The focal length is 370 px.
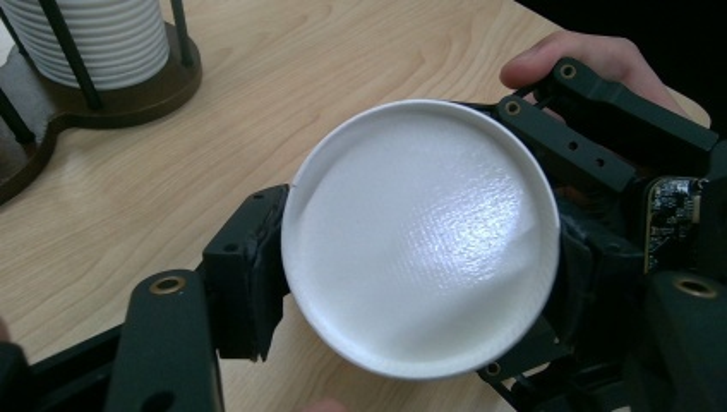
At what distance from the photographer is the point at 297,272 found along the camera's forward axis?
0.08 metres

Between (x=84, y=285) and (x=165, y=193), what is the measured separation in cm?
5.9

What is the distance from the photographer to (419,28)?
360mm

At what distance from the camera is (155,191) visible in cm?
20.4

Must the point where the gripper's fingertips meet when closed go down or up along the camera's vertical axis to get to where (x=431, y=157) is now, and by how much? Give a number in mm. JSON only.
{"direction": "up", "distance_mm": 18}

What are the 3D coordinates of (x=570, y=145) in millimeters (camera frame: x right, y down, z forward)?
(69, -20, 124)

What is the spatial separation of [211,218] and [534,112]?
0.538ft

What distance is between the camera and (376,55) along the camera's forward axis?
0.32m

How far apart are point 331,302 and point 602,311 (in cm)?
5.3

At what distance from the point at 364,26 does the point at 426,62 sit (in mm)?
68

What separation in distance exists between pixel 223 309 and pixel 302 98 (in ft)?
0.72

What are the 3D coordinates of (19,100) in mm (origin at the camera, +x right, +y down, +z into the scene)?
(-191, -59, 206)

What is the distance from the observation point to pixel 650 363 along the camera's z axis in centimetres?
6.2

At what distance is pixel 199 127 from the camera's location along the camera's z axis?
0.24 metres

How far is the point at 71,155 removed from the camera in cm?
20.6

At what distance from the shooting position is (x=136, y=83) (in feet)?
0.75

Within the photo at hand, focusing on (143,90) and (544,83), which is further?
(143,90)

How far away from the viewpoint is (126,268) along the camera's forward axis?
17.8 centimetres

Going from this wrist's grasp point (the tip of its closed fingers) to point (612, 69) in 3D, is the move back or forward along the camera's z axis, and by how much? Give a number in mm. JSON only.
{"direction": "forward", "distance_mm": 24}

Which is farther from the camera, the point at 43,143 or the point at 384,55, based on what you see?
the point at 384,55

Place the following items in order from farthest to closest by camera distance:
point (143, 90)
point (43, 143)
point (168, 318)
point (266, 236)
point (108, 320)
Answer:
point (143, 90) > point (43, 143) > point (108, 320) > point (266, 236) > point (168, 318)

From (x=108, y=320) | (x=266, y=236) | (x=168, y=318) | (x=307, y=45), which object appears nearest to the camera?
(x=168, y=318)

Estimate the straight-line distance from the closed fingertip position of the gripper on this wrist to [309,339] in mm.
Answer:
90

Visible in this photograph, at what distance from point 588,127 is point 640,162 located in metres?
0.02

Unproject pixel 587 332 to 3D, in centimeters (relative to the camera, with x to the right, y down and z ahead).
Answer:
(4.3, 2.4, 7.2)

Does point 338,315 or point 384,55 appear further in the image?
point 384,55

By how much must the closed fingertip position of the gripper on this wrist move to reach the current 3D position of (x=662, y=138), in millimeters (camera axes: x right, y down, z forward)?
(86, -29, 4)
